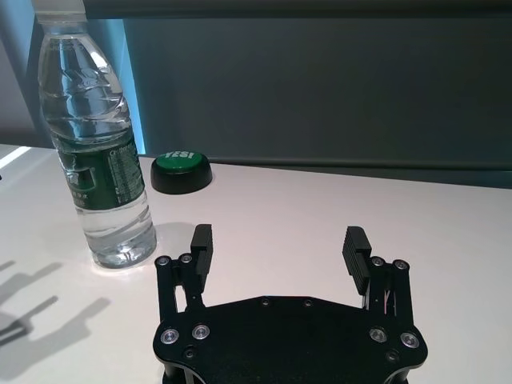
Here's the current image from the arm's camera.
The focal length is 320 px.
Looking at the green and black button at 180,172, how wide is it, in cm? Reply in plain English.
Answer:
Best guess: 8.1 centimeters.
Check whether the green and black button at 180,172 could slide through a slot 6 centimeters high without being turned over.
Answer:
yes
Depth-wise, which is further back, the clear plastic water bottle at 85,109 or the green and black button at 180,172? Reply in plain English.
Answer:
The green and black button is deeper.
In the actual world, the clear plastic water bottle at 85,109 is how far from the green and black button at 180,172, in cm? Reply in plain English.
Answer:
Straight line: 18.4 centimeters.
